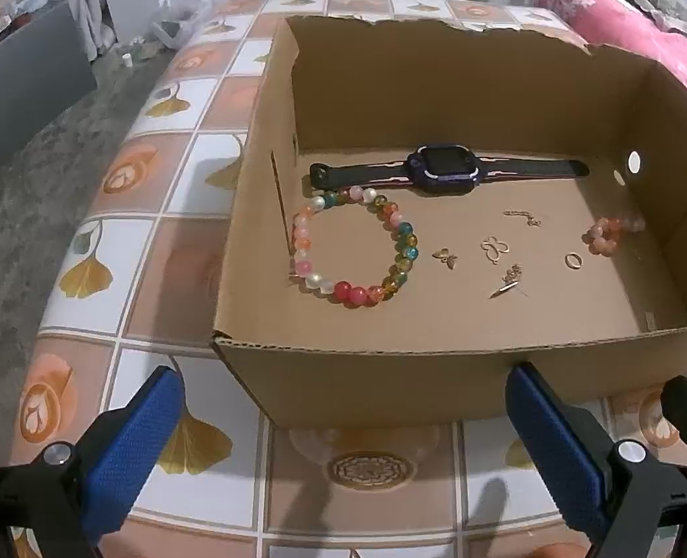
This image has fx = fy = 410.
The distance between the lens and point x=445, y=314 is 22.9 centimeters.
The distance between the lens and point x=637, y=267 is 24.4 centimeters.
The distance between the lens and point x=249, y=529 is 16.7 centimeters.
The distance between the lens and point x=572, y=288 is 23.5 centimeters.
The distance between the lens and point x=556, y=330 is 22.1 centimeters.
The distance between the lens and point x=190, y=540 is 16.1 centimeters.
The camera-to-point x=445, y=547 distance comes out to 16.3 centimeters.
